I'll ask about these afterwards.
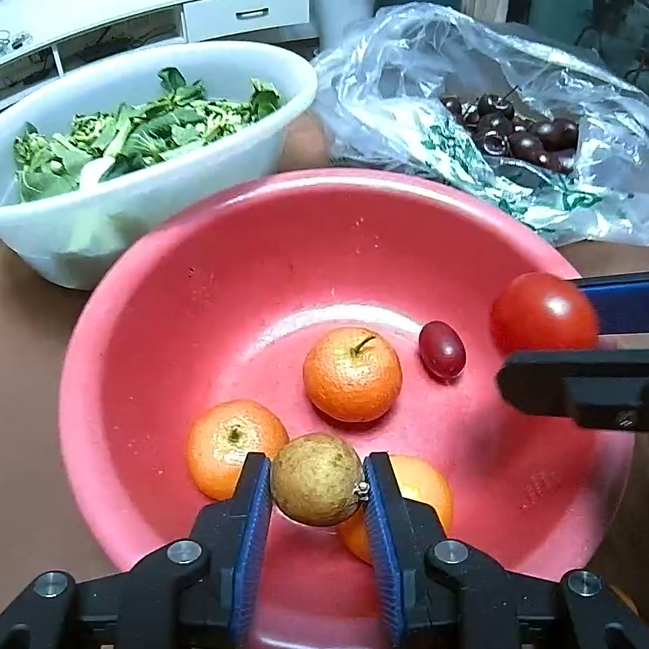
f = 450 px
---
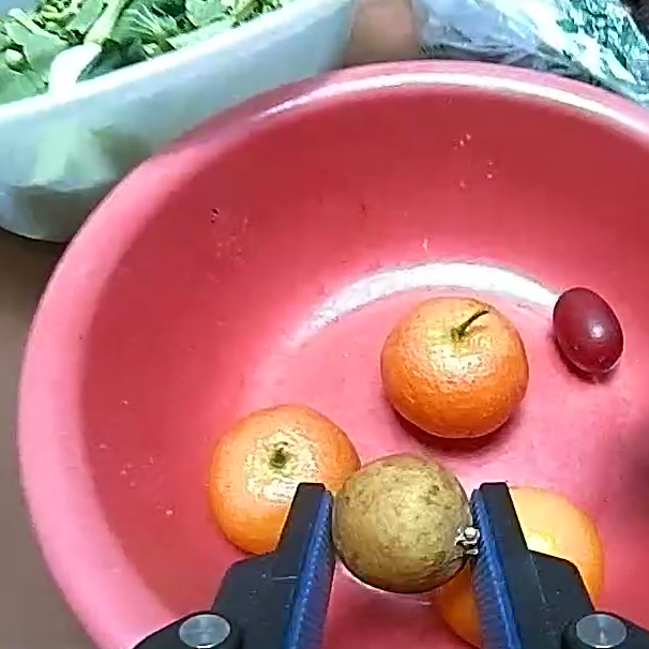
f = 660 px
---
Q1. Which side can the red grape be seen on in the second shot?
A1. right

